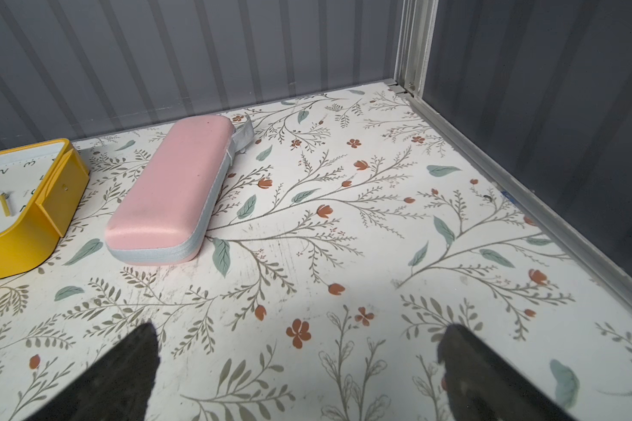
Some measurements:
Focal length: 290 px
1. L/R offset to the pale pink case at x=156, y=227 from the tips, in cm? No need to be exact. Tell me briefly.
Something like 11 cm left.
2. Quick check: fingertips to the pale pink case, along the approach axis, how far, in cm? No need to be exact. Tell me briefly.
About 12 cm, forward only.
